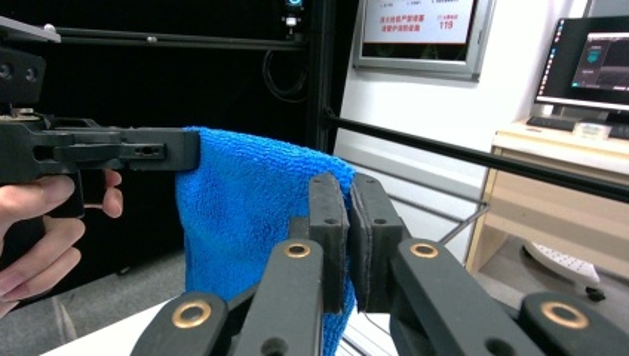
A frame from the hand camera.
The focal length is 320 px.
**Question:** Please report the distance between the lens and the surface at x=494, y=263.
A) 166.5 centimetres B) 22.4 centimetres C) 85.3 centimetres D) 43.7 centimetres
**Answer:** A)

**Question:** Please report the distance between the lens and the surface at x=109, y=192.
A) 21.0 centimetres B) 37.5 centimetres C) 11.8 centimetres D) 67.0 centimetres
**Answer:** A)

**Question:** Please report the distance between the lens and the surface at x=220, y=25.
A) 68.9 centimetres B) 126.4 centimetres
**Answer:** B)

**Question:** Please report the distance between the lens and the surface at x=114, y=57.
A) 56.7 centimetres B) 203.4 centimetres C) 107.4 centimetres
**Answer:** C)

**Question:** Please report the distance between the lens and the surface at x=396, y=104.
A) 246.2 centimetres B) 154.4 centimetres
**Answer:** B)

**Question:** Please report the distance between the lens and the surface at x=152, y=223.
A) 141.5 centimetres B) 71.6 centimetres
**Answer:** A)

